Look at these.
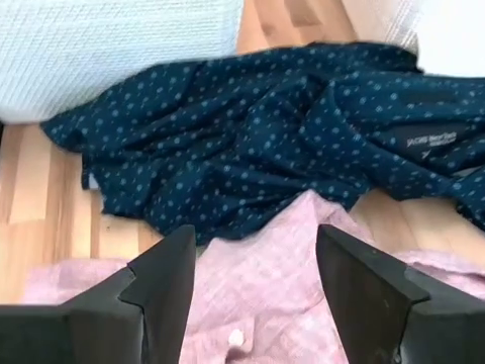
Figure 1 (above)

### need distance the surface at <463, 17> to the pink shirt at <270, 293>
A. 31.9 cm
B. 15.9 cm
A

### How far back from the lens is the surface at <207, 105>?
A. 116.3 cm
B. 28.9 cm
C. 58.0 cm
B

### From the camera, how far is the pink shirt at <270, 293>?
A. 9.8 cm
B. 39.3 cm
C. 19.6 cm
C

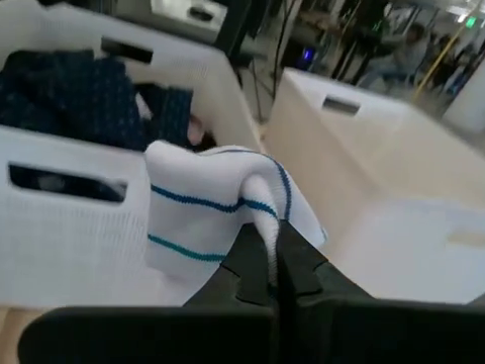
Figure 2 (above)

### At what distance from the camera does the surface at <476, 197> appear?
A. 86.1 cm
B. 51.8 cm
B

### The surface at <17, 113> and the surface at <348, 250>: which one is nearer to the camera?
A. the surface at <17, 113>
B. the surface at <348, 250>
A

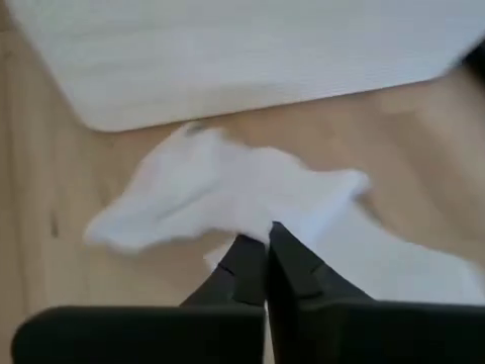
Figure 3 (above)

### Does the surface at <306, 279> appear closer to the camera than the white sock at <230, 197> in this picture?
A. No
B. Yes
B

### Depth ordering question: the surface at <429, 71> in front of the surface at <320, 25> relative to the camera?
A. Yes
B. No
B

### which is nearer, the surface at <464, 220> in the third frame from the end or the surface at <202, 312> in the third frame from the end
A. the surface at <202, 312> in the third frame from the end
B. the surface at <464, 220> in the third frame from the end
A

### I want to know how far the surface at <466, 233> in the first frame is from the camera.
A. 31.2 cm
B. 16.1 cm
A

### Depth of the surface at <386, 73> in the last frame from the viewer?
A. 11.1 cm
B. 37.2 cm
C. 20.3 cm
C

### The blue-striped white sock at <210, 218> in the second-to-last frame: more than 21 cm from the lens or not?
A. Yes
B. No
B

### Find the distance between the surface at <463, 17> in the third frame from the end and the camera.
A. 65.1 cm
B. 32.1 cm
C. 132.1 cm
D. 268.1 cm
B

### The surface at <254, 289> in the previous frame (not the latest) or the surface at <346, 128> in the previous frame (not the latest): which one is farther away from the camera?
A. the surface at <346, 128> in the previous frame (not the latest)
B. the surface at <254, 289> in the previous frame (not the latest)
A

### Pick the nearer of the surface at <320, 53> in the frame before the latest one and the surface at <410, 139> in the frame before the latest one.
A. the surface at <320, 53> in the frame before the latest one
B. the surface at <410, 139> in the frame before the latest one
B

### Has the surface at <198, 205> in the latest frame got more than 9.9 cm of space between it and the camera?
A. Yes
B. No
A

